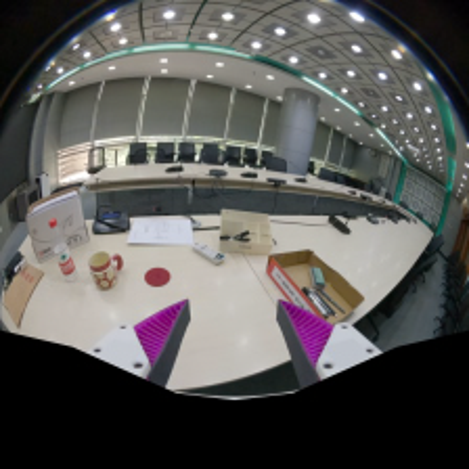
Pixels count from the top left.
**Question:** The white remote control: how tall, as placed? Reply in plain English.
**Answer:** It stands 1.0 inches high.

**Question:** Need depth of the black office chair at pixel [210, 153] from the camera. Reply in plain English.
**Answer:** Depth: 187.4 inches.

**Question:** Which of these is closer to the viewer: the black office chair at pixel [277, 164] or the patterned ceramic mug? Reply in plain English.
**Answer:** the patterned ceramic mug

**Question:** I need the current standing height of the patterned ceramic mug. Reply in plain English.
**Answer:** I'd say 3.6 inches.

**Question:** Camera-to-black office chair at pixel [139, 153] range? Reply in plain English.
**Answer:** Looks like 132.7 inches.

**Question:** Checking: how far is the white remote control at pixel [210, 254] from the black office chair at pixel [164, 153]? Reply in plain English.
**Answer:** I'd say 174.7 inches.

